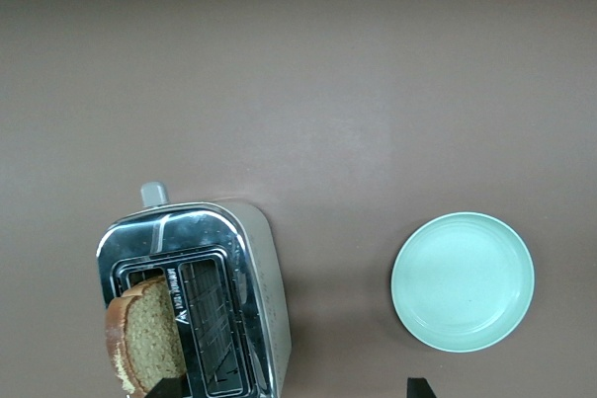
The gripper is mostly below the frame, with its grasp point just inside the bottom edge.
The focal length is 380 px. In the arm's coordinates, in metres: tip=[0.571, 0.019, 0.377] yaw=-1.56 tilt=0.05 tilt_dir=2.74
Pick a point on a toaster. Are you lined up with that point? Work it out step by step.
Toaster: pixel (212, 249)
Going straight down, the gripper lands at: (318, 248)
Gap right in the picture ≈ -0.097 m
Gap up in the picture ≈ 0.029 m
Picture right, in the arm's axes = (cos(yaw), sin(yaw)) = (cos(-1.56), sin(-1.56)) = (0.011, -1.000)
Picture up, in the arm's axes = (-sin(yaw), cos(yaw)) = (1.000, 0.011)
Move = gap right × picture right + gap up × picture up = -0.097 × (0.011, -1.000) + 0.029 × (1.000, 0.011) = (0.028, 0.097) m
Target = tip + move = (0.571, 0.019) + (0.028, 0.097) = (0.599, 0.116) m
Distance to move = √(0.028² + 0.097²) = 0.101 m
Lined up (within 0.02 m)? 0.101 ≥ 0.02, so no
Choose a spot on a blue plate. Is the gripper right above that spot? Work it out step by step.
Blue plate: pixel (462, 278)
Going straight down, the gripper lands at: (318, 248)
Gap right in the picture ≈ 0.205 m
Gap up in the picture ≈ -0.046 m
Picture right, in the arm's axes = (cos(yaw), sin(yaw)) = (cos(-1.56), sin(-1.56)) = (0.011, -1.000)
Picture up, in the arm's axes = (-sin(yaw), cos(yaw)) = (1.000, 0.011)
Move = gap right × picture right + gap up × picture up = 0.205 × (0.011, -1.000) + (-0.046) × (1.000, 0.011) = (-0.044, -0.206) m
Target = tip + move = (0.571, 0.019) + (-0.044, -0.206) = (0.527, -0.187) m
Distance to move = √((-0.044)² + (-0.206)²) = 0.211 m
Lined up (within 0.02 m)? 0.211 ≥ 0.02, so no
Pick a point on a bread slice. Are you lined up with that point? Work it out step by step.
Bread slice: pixel (141, 331)
Going straight down, the gripper lands at: (318, 248)
Gap right in the picture ≈ -0.157 m
Gap up in the picture ≈ -0.041 m
Picture right, in the arm's axes = (cos(yaw), sin(yaw)) = (cos(-1.56), sin(-1.56)) = (0.011, -1.000)
Picture up, in the arm's axes = (-sin(yaw), cos(yaw)) = (1.000, 0.011)
Move = gap right × picture right + gap up × picture up = -0.157 × (0.011, -1.000) + (-0.041) × (1.000, 0.011) = (-0.043, 0.157) m
Target = tip + move = (0.571, 0.019) + (-0.043, 0.157) = (0.528, 0.176) m
Distance to move = √((-0.043)² + 0.157²) = 0.163 m
Lined up (within 0.02 m)? 0.163 ≥ 0.02, so no
